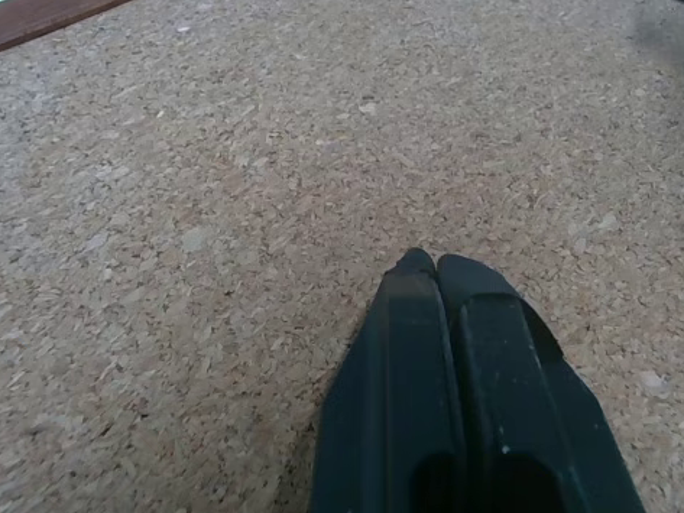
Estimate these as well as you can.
Say the depth of the spot at pixel x=285, y=347. Give it in cm. -> 10.0cm
Say the depth of the spot at pixel x=80, y=489. Give it in cm. -> 8.6cm
Say the depth of the spot at pixel x=655, y=25. Give it in cm. -> 16.8cm
Say the depth of the spot at pixel x=430, y=94. Give it in cm. -> 14.2cm
Say the depth of the spot at pixel x=227, y=479. Give it in cm. -> 8.7cm
Say the depth of the spot at pixel x=610, y=84. Give it in cm. -> 14.8cm
the depth at the spot at pixel x=550, y=44, in cm? -> 15.9cm
Judging from the image, how far is the spot at pixel x=227, y=479 from the spot at pixel x=285, y=347, in cm? -> 2.3cm
